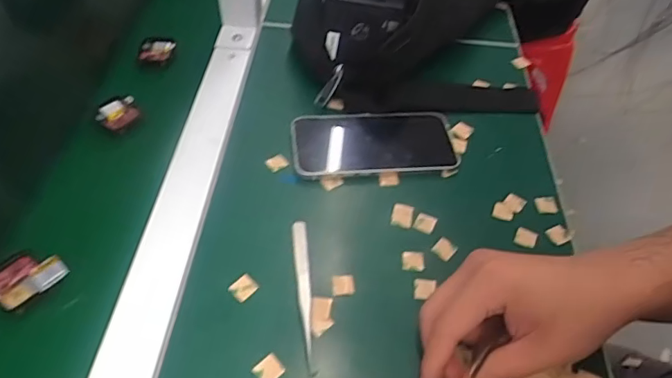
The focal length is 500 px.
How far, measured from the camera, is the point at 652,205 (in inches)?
55.54

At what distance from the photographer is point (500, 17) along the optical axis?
61.5 cm

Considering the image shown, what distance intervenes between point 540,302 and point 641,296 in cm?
7.4

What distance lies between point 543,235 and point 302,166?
20.7 centimetres

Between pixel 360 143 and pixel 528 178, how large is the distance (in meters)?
0.153

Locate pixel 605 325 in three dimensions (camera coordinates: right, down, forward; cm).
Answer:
(16.5, 8.3, 30.6)

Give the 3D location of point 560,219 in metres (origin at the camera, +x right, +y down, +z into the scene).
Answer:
(0.188, 0.026, 0.421)

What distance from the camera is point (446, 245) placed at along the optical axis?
0.399m

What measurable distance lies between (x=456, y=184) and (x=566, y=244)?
0.102 meters

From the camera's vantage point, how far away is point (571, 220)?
1442 mm

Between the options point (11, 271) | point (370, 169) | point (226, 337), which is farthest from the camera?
point (226, 337)

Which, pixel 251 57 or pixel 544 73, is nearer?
pixel 251 57

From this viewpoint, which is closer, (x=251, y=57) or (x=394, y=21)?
(x=394, y=21)

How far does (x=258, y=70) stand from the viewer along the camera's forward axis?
550mm

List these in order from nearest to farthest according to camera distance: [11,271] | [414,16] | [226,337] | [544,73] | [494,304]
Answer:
[494,304] < [11,271] < [414,16] < [226,337] < [544,73]

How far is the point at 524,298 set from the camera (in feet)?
0.964

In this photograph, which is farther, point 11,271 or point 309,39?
point 309,39

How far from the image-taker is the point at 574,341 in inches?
11.81

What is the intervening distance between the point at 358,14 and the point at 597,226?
4.126 feet

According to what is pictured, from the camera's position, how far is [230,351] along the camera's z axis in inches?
20.78

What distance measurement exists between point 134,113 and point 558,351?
1.325ft

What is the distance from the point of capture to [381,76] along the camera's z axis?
0.484 m

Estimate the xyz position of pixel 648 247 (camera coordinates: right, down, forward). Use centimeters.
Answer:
(21.2, 4.0, 34.2)
